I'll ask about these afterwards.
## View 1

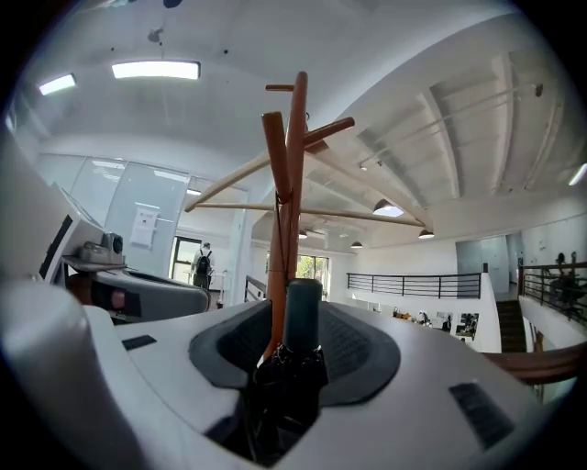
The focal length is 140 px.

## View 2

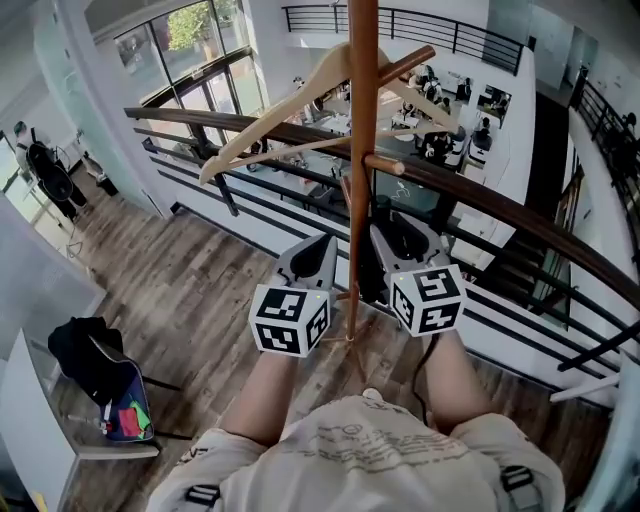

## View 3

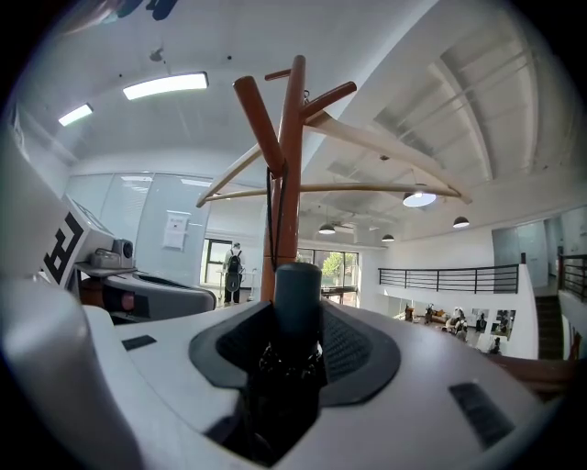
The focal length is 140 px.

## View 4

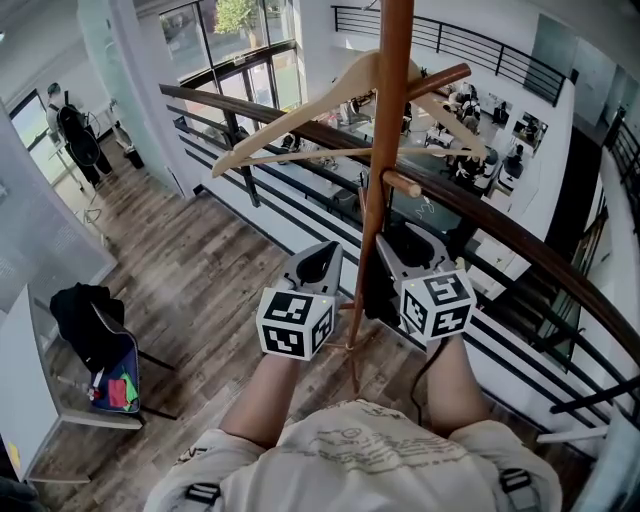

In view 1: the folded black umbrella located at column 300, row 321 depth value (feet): 0.3
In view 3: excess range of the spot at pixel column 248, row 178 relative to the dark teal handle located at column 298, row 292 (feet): 6.9
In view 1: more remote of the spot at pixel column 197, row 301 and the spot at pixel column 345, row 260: spot at pixel column 345, row 260
